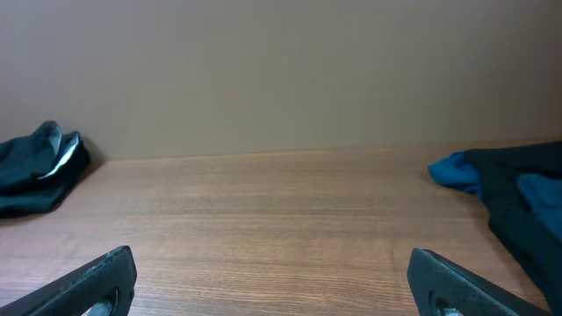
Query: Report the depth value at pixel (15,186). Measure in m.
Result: Approx. 0.540 m
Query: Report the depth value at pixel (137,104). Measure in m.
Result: Approx. 0.637 m
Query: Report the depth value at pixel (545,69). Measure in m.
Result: Approx. 0.490 m
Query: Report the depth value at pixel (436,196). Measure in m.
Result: Approx. 0.427 m
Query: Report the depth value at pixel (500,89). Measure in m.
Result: Approx. 0.517 m
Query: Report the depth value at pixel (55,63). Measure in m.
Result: Approx. 0.614 m
